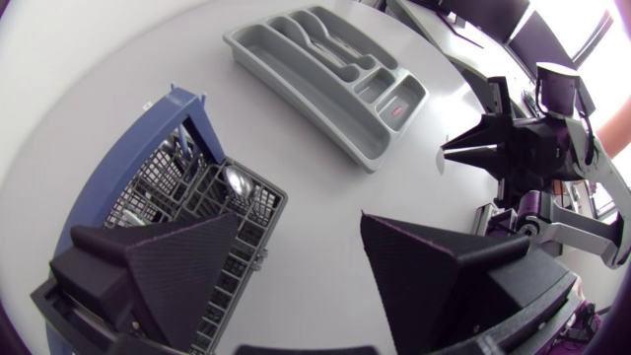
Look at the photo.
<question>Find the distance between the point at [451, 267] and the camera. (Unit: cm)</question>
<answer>4.0</answer>
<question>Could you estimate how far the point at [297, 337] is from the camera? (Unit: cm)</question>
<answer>22.1</answer>
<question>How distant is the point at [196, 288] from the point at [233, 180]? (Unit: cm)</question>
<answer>10.1</answer>
